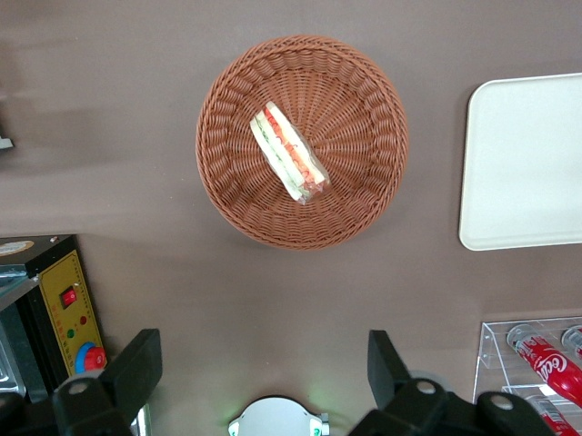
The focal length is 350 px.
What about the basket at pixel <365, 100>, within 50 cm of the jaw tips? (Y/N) Y
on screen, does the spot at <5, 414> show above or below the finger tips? In the image, the spot at <5, 414> is below the finger tips.
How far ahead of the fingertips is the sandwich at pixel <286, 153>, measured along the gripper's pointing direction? Around 30.7 cm to go.
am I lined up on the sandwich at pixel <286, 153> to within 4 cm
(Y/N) N
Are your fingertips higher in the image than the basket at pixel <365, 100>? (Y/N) N.
